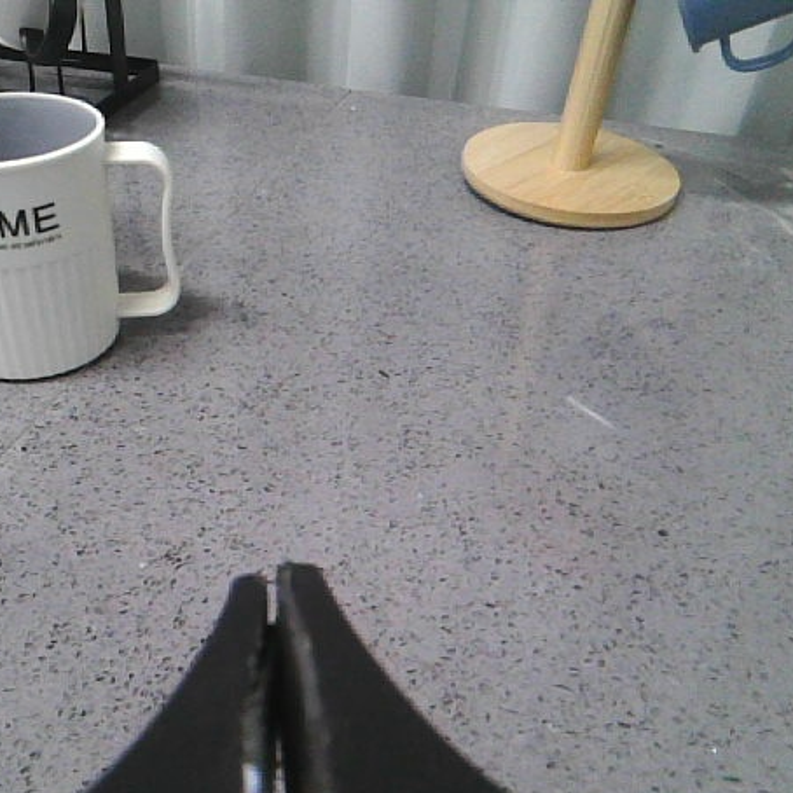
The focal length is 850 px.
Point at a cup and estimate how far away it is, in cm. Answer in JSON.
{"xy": [0, 179], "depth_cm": 29.7}
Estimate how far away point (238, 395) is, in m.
0.352
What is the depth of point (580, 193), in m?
0.479
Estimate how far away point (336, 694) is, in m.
0.082
